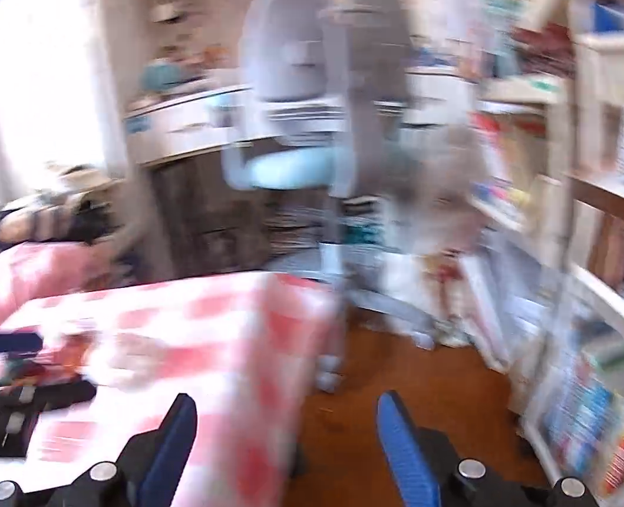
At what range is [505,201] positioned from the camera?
623 millimetres

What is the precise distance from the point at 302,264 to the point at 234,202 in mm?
780

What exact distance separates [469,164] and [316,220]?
851 mm

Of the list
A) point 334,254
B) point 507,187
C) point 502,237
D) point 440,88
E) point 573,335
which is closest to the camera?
point 573,335

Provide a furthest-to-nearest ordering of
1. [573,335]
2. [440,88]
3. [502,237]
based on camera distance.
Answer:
[440,88] > [502,237] > [573,335]

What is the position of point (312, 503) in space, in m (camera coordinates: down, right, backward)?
(0.461, 0.007, -0.560)

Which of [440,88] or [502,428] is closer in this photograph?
[502,428]

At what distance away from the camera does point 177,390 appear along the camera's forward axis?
300mm

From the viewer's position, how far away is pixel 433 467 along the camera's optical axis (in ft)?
0.238

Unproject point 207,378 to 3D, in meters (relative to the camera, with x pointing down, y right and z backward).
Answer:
(0.114, -0.097, -0.311)

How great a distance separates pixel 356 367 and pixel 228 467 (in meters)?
0.738

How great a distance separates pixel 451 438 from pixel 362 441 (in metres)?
0.195

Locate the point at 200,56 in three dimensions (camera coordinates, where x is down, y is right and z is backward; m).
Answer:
(-0.905, -0.473, -1.404)

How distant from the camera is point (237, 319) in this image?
403 millimetres

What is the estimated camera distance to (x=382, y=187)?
709mm

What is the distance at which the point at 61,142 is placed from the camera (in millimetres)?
1098

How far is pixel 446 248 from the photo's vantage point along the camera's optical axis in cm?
90.1

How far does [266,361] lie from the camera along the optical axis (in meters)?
0.371

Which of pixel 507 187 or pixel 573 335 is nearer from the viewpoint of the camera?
pixel 573 335

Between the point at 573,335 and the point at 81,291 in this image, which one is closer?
the point at 573,335

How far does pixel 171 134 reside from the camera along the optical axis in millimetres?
1160

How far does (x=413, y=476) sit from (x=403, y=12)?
2.725ft

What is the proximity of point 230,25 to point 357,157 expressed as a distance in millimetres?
1277
